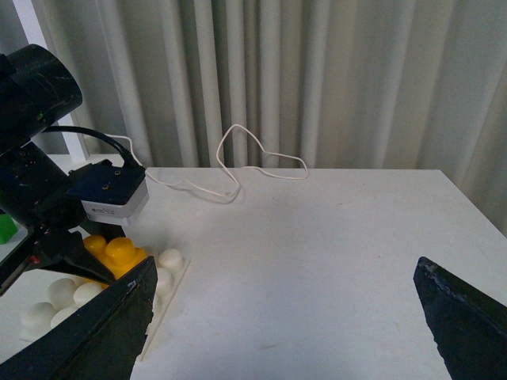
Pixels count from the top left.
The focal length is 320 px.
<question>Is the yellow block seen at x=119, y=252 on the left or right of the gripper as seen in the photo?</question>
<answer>Left.</answer>
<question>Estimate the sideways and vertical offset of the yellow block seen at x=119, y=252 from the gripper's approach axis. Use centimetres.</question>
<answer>13.6 cm left, then 12.8 cm down.</answer>
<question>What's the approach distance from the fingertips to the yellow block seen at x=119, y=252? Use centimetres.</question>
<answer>Approximately 15.5 cm.</answer>
